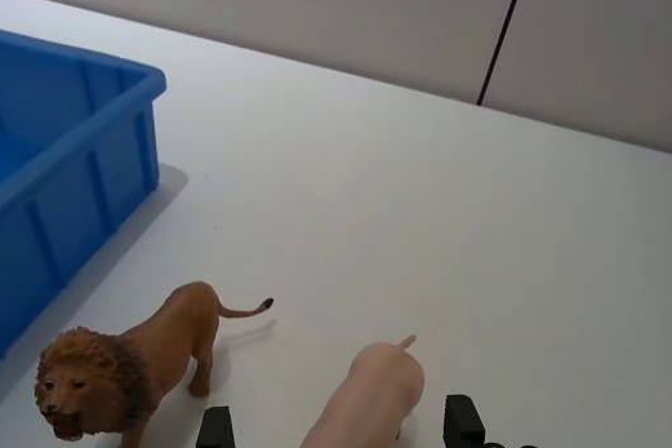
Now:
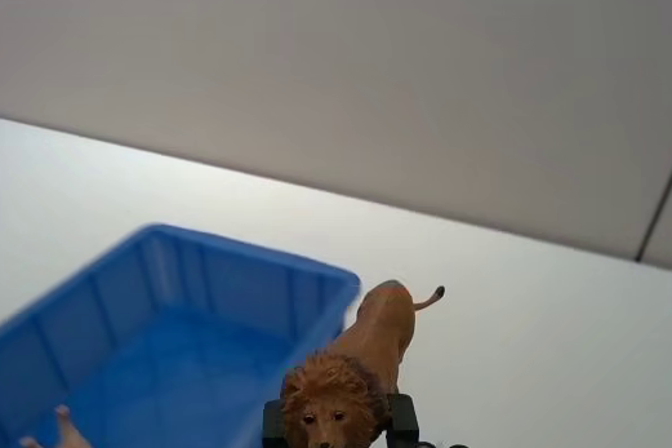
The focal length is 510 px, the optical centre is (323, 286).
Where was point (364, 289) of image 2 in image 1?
[192, 119]
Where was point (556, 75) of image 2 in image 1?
out of view
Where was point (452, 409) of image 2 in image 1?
[272, 224]
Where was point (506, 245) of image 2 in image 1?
[351, 86]
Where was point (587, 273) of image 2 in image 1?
[428, 112]
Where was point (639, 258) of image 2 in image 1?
[479, 102]
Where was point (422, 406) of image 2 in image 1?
[241, 220]
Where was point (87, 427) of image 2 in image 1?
out of view
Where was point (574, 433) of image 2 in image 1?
[394, 241]
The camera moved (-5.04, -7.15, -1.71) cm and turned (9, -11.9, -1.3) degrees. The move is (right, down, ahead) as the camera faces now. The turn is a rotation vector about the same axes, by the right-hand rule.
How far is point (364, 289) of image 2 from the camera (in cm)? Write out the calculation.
Same point in image 1: (192, 119)
Lens distortion: small
With the camera's turn undone = (192, 119) rotated by (-9, 11.9, 1.3) degrees = (306, 206)
Disparity in y = 206 - 289 = -83 px
Pixels from centre = 206 - 286 = -80 px
Depth = (focal length * move down - pixels from centre * move ahead) / disparity = (510 * (-7.15) - (-80) * (-1.71)) / (-83) = (-3646.5 - 136.8) / (-83) = -3783.3 / (-83) = 45.6 cm
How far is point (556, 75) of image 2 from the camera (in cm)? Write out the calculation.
Same point in image 1: out of view, so can't triangulate
Estimated depth: about 43.7 cm
